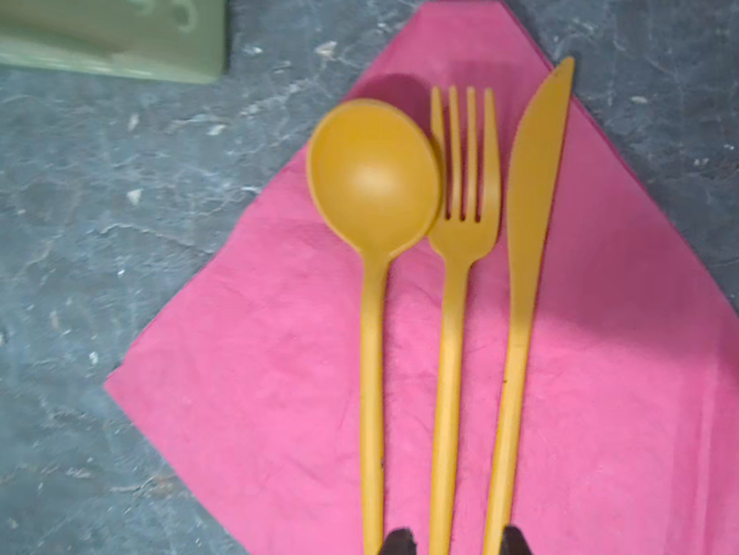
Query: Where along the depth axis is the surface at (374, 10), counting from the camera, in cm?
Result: 14.8 centimeters from the camera.
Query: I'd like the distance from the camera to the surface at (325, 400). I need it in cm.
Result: Roughly 17.6 centimeters from the viewpoint.
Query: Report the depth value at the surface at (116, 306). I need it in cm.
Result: 20.6 centimeters from the camera.
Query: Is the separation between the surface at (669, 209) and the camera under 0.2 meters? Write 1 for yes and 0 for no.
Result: 1
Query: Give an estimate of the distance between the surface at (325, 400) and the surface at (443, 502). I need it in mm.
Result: ~54 millimeters
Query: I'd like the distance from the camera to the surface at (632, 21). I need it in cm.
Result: It's 12.2 centimeters away.
